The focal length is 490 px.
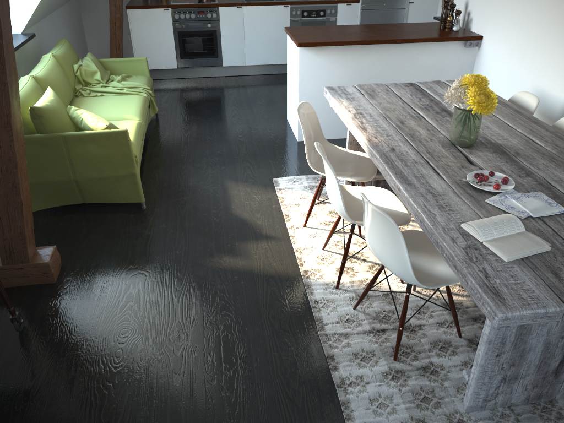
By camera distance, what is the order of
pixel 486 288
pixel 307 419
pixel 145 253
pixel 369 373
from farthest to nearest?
pixel 145 253 → pixel 369 373 → pixel 307 419 → pixel 486 288

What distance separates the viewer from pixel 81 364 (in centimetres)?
233

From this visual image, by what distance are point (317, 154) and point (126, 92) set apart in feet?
7.07

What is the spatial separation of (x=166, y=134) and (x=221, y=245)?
2.05 m

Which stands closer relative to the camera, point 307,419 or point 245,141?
point 307,419

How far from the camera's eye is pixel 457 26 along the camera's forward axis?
449 cm

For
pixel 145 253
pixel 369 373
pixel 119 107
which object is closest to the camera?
pixel 369 373

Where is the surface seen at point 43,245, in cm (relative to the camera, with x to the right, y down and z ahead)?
(-155, 22, 318)

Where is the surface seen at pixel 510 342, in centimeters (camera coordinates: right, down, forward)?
(89, 51, 189)

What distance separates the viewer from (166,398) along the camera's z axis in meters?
2.17

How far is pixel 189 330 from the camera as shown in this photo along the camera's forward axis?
252 cm

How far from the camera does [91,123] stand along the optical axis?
3.35 metres

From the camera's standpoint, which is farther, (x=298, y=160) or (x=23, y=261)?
(x=298, y=160)

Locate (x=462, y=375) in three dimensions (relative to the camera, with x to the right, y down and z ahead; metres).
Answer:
(0.77, 0.70, 2.08)

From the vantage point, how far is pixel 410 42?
4277mm

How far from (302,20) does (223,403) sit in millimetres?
5278

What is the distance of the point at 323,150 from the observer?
105 inches

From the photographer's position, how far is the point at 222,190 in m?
3.82

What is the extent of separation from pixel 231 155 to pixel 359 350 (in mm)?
2469

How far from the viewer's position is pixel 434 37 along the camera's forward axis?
14.2 feet

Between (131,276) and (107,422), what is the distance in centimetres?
100

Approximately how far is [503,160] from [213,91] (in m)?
4.22

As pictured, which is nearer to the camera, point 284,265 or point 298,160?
point 284,265
